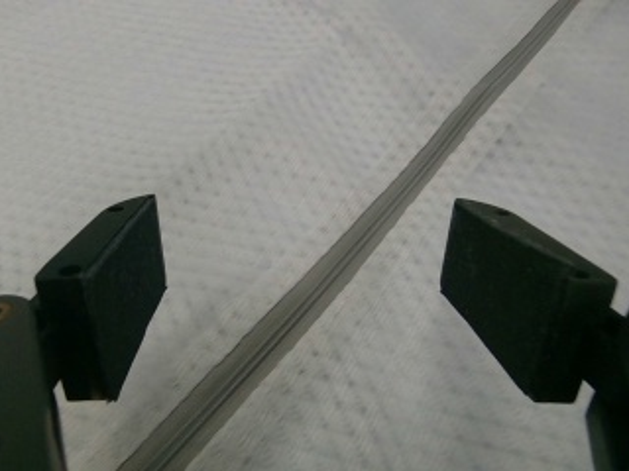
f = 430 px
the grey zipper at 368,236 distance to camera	0.156 meters
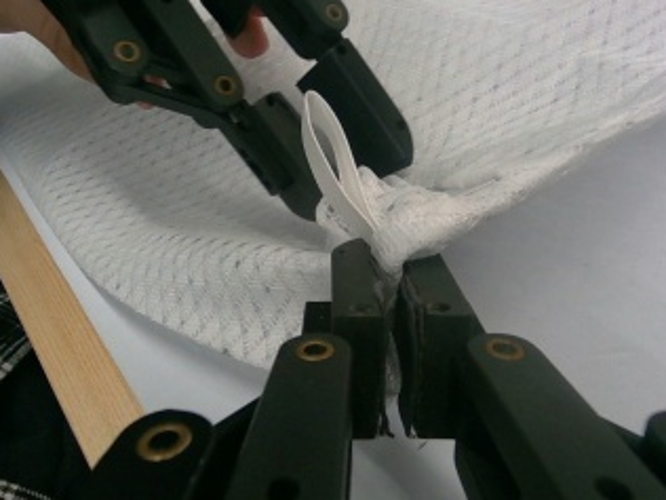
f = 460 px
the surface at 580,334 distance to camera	0.127 meters
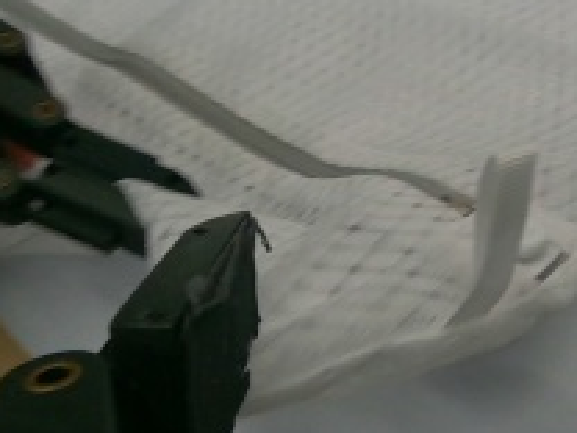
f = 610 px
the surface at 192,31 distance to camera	0.256 meters
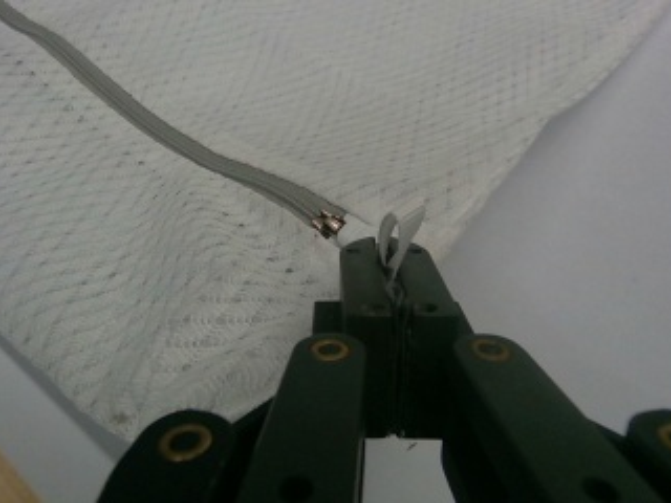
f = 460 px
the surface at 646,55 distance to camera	0.209 meters
